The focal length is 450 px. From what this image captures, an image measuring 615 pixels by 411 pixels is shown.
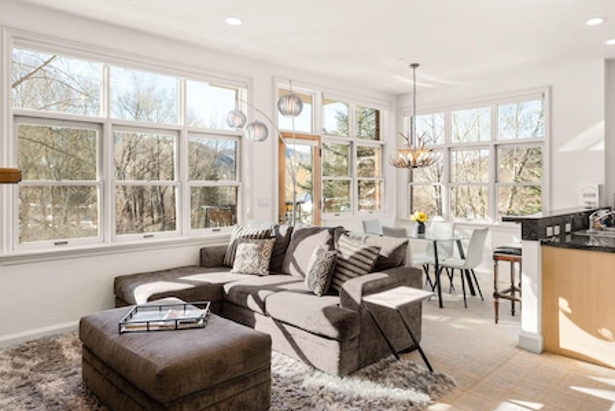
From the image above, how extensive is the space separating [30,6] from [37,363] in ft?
9.69

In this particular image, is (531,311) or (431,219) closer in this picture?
(531,311)

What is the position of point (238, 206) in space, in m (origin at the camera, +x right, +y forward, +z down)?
(-0.82, 5.54, 0.01)

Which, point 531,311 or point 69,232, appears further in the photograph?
point 69,232

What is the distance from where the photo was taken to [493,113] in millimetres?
6242

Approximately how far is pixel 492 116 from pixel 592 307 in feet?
12.0

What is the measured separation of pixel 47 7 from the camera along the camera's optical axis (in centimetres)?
412

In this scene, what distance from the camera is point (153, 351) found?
8.05ft

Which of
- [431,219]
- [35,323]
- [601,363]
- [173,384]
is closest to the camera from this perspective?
[173,384]

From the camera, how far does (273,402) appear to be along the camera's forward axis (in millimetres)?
2829

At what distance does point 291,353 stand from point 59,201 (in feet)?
8.56

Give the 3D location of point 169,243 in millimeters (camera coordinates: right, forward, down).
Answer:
(-1445, 4934, 406)

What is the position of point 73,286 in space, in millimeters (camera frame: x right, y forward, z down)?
(-2131, 4356, 743)

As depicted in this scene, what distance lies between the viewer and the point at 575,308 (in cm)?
338

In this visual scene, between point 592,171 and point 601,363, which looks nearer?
point 601,363

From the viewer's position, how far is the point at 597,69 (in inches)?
202

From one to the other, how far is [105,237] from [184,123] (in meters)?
1.46

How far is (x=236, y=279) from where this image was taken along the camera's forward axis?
4.29 metres

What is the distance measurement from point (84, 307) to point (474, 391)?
3524 millimetres

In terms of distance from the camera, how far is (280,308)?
3.54 metres

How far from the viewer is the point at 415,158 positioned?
5.61 meters

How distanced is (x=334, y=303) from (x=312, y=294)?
0.36 m

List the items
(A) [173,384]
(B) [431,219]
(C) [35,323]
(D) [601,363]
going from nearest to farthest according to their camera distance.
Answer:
(A) [173,384] < (D) [601,363] < (C) [35,323] < (B) [431,219]
